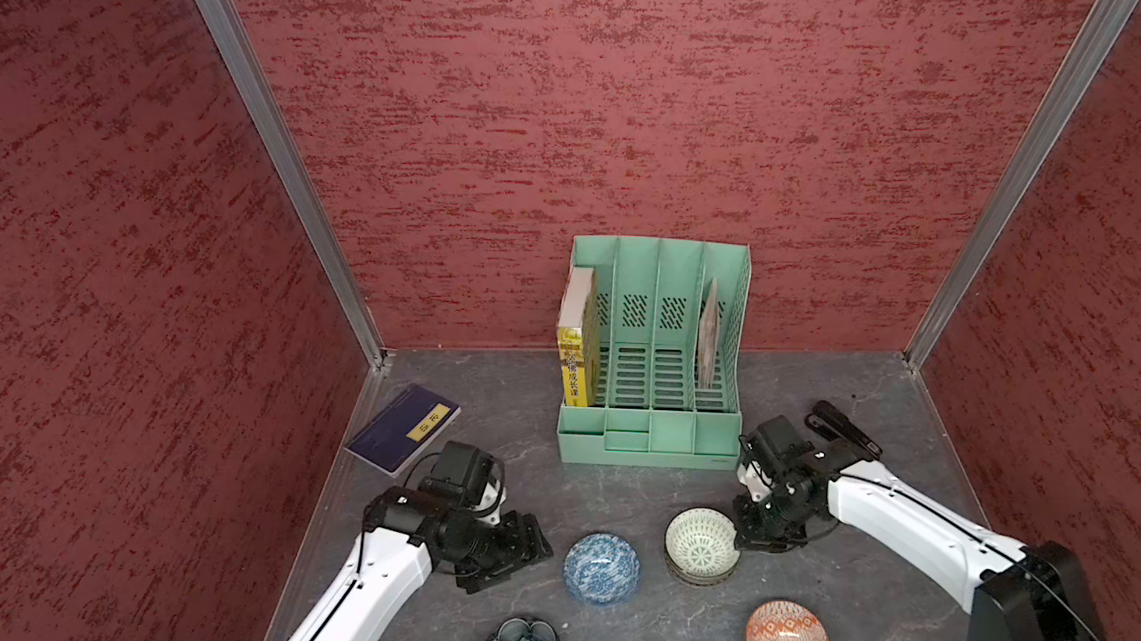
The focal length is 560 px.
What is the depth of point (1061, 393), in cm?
86.8
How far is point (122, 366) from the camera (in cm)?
63.6
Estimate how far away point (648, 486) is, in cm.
102.8
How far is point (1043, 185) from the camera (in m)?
0.903
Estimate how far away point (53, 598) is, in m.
0.561
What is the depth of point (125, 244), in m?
0.638
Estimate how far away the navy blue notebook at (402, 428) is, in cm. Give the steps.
Opposite edges: (365, 465), (438, 392)
Real size ≈ 19.8 cm
Apparent size = √((438 - 365)² + (465 - 392)²) = 103 px
Distance from the camera = focal length × real size / apparent size = 560 × 19.8 / 103 = 107.7 cm
